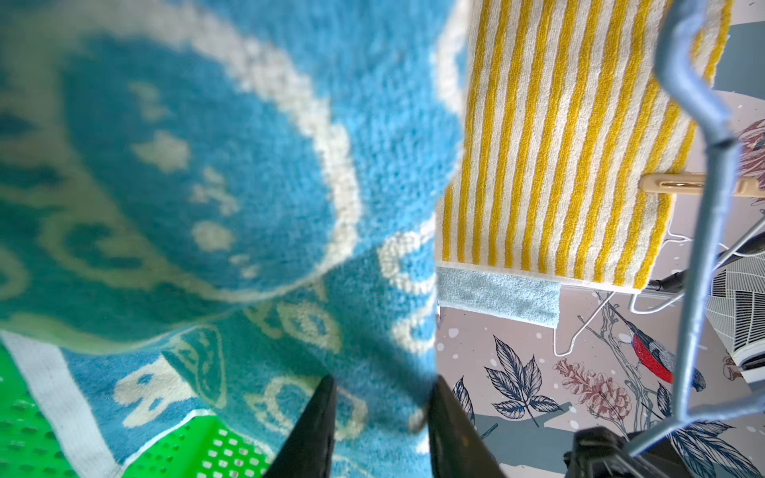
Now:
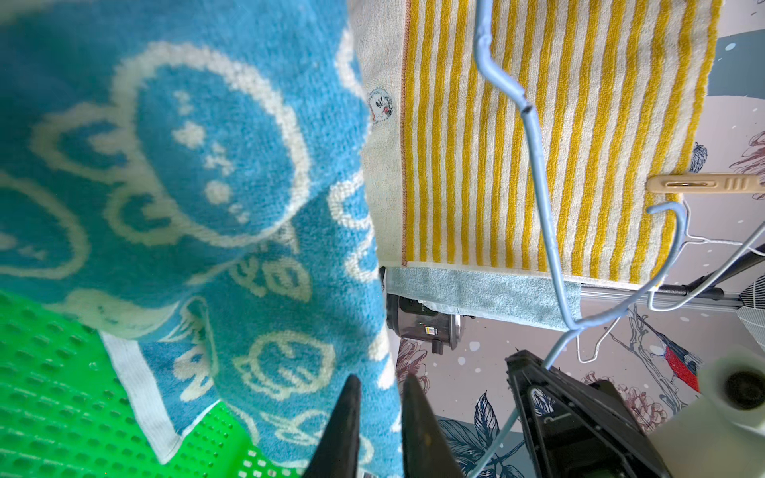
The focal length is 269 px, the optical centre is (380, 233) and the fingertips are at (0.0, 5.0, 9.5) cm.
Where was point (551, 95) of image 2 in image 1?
[546, 77]
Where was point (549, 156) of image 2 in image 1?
[540, 147]
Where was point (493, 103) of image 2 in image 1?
[482, 84]
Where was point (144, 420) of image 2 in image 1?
[73, 454]
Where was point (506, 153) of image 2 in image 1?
[494, 142]
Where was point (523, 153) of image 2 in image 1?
[512, 143]
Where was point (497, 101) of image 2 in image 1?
[487, 82]
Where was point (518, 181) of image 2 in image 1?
[506, 173]
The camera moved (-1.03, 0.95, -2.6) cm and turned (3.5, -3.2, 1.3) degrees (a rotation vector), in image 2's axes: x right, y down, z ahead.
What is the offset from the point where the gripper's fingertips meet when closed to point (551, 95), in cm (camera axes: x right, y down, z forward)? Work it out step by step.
In image 1: (546, 77)
Lens distortion: small
Without the rotation = (546, 77) rotated by (-3.5, 3.2, -1.3) degrees = (558, 89)
Disparity in x = 558 − 551 = 7 px, too small to triangulate
Depth by eye ≈ 23.6 cm
Right of the camera ≈ 15.0 cm
Down from the camera ≈ -11.4 cm
Offset = (right, down, depth) − fingertips = (15.0, -11.4, 23.6) − (0.0, 5.0, 9.5) = (15.0, -16.4, 14.1) cm
Between the fingers? no
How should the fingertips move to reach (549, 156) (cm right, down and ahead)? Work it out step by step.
In image 1: (540, 147)
Lens distortion: small
Without the rotation = (540, 147) rotated by (-3.5, 3.2, -1.3) degrees = (556, 158)
Disparity in x = 556 − 549 = 7 px, too small to triangulate
Depth by eye ≈ 25.1 cm
Right of the camera ≈ 15.7 cm
Down from the camera ≈ -6.8 cm
Offset = (right, down, depth) − fingertips = (15.7, -6.8, 25.1) − (0.0, 5.0, 9.5) = (15.7, -11.8, 15.6) cm
Between the fingers? no
